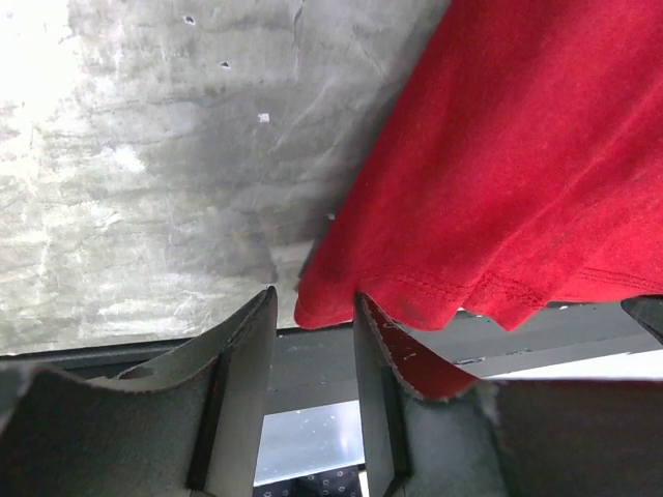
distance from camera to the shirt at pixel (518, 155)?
The depth is 112 mm.
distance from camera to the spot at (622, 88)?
The depth is 101 mm.
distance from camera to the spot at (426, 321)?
The depth is 174 mm.
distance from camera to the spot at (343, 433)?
The depth is 412 mm.
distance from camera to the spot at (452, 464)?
The depth is 42 mm.
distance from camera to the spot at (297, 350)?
The depth is 214 mm.
